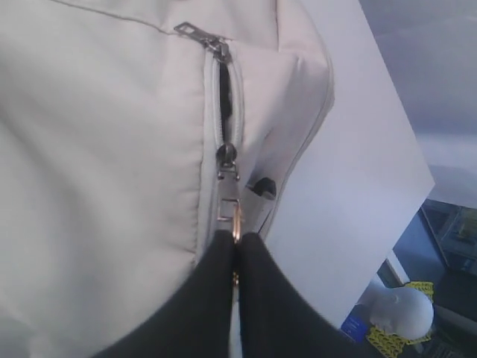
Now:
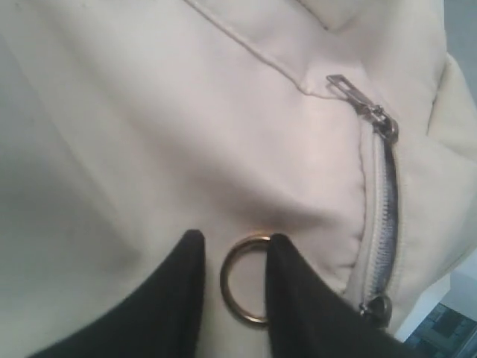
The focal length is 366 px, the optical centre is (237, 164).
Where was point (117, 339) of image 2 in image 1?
on the gripper
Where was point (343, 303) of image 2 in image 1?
on the gripper
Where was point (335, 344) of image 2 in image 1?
on the gripper
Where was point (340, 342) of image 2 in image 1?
on the gripper
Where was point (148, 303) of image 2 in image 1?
on the gripper
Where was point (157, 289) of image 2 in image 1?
on the gripper
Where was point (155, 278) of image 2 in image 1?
on the gripper
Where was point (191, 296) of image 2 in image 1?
on the gripper
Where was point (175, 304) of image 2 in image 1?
on the gripper
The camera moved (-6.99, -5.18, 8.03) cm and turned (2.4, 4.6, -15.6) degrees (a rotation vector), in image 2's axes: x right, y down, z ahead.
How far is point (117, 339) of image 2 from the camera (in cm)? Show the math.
Match in image 1: it moves with the camera, so can't triangulate
Estimated depth: about 6.2 cm
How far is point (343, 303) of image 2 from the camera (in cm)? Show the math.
Match in image 1: it moves with the camera, so can't triangulate
Estimated depth: about 8.0 cm
